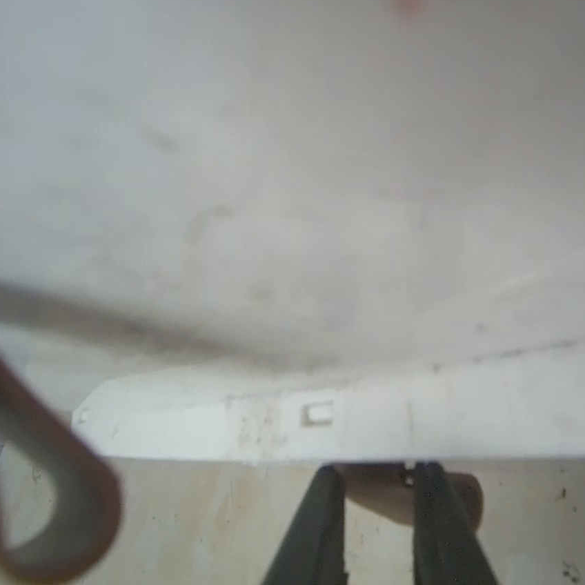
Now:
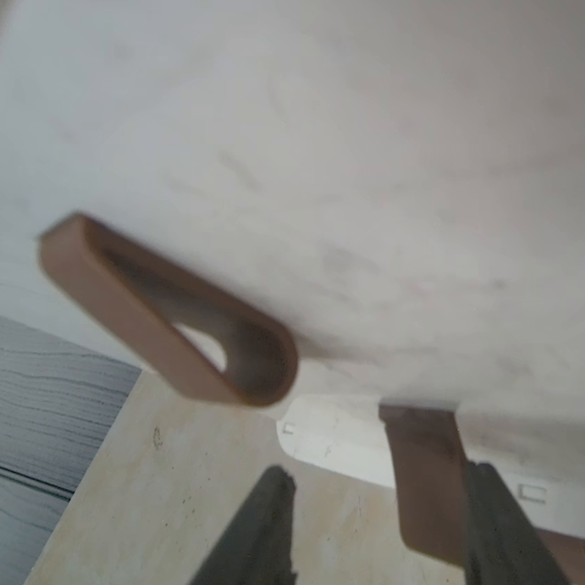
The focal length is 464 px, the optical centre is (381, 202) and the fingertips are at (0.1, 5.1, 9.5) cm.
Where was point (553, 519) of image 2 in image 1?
[339, 443]
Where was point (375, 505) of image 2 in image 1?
[247, 485]
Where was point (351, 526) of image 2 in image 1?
[223, 518]
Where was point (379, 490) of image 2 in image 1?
[248, 468]
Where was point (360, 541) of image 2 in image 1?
[233, 533]
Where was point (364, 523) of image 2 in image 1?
[236, 510]
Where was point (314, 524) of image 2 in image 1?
[185, 526]
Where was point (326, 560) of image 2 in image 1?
[198, 565]
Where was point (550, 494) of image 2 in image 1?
[337, 408]
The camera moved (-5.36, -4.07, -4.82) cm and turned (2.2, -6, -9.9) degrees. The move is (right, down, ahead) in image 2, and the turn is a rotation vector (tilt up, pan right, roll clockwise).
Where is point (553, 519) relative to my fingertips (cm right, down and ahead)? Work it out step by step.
Same point in image 1: (339, 443)
Lens distortion: small
Without the rotation = (339, 443) rotated by (-2.2, 6, 9.9) degrees = (344, 457)
Shift in x = 344 - 553 = -209 px
Pixels from centre = 344 - 381 = -37 px
Depth = (focal length · move right - pixels from centre · move ahead) / shift = (464 · (-5.36) - (-37) · (-4.82)) / (-209) = (-2487.04 - 178.34) / (-209) = -2665.38 / (-209) = 12.8 cm
Right of the camera ≈ 4.8 cm
Down from the camera ≈ 8.1 cm
Offset = (right, down, depth) - fingertips = (4.8, 8.1, 12.8) - (0.1, 5.1, 9.5) = (4.7, 3.0, 3.3) cm
Between the fingers? no
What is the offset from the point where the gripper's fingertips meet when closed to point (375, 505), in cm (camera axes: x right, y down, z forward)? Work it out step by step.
Same point in image 1: (247, 485)
Lens distortion: small
Without the rotation = (247, 485) rotated by (-2.2, 6, 9.9) degrees = (248, 478)
Shift in x = 248 - 375 = -127 px
Pixels from centre = 248 - 381 = -133 px
Depth = (focal length · move right - pixels from centre · move ahead) / shift = (464 · (-5.36) - (-133) · (-4.82)) / (-127) = (-2487.04 - 641.06) / (-127) = -3128.1 / (-127) = 24.6 cm
Right of the camera ≈ -0.3 cm
Down from the camera ≈ 14.9 cm
Offset = (right, down, depth) - fingertips = (-0.3, 14.9, 24.6) - (0.1, 5.1, 9.5) = (-0.4, 9.8, 15.1) cm
Between the fingers? no
